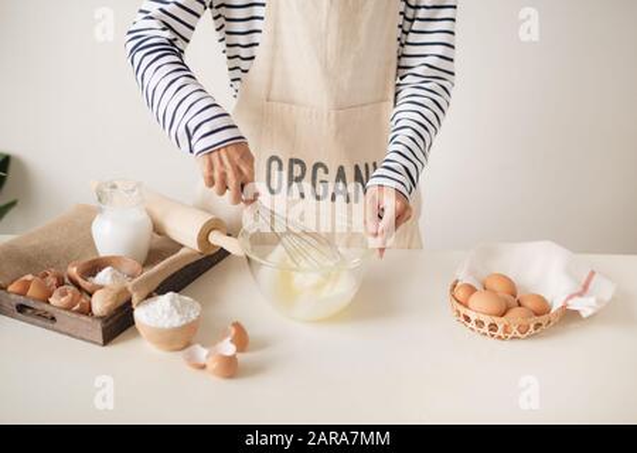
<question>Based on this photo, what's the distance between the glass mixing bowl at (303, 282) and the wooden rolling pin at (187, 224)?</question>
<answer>roughly 0.3 m</answer>
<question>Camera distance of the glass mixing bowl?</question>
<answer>roughly 2.0 m</answer>
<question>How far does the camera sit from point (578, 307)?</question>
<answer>roughly 2.1 m</answer>
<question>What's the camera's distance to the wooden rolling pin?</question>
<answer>roughly 2.3 m</answer>
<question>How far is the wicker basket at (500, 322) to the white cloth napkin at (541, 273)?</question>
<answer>roughly 0.2 m</answer>
